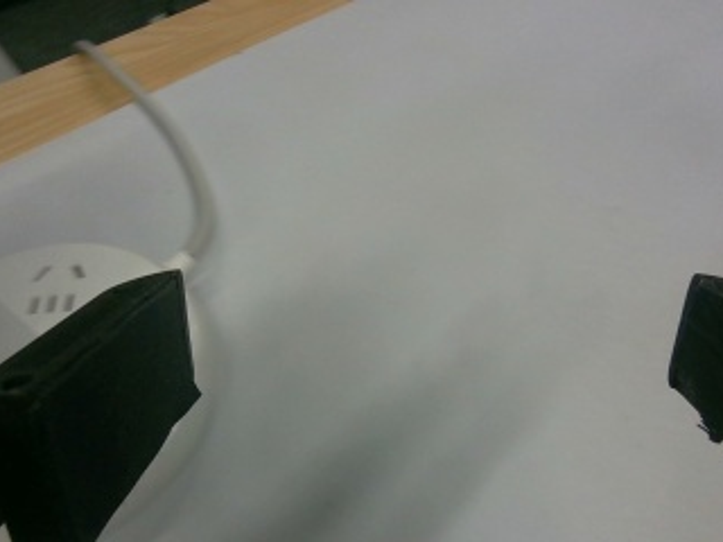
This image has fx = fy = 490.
The estimated depth of the spot at pixel (642, 346) from the camera is 0.225 m.
In camera coordinates, the spot at pixel (482, 53) has a depth of 0.342 m.
Comparing the spot at pixel (80, 254) with the spot at pixel (21, 335), the object at greater depth is the spot at pixel (80, 254).
The range from the camera to the spot at pixel (638, 181) is 0.281 m.
As far as I can tell, the spot at pixel (482, 385) is 0.213 m from the camera.
